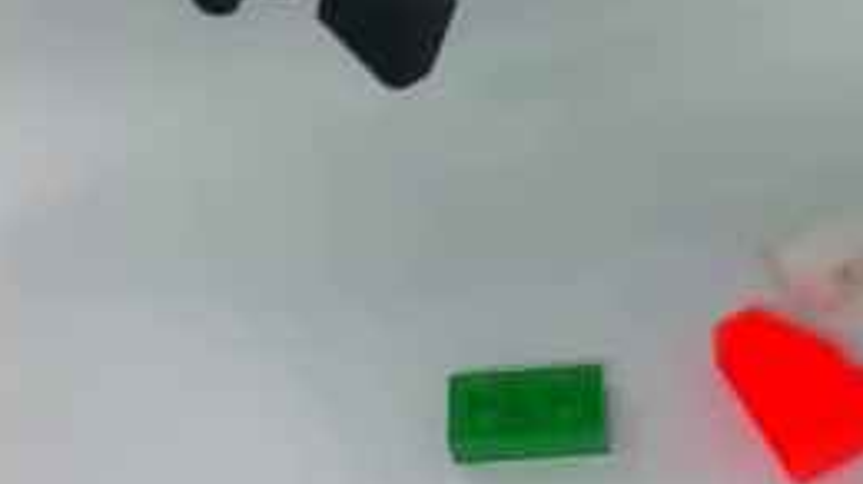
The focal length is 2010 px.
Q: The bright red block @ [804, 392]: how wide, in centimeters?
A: about 2.3 centimeters
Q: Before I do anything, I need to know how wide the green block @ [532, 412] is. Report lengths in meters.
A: about 0.018 meters
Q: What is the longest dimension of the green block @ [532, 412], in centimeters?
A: about 3.1 centimeters
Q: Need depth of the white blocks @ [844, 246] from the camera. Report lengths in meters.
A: about 0.406 meters
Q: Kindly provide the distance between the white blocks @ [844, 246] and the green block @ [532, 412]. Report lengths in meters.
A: about 0.072 meters
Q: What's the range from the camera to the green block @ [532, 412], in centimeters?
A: about 39.5 centimeters
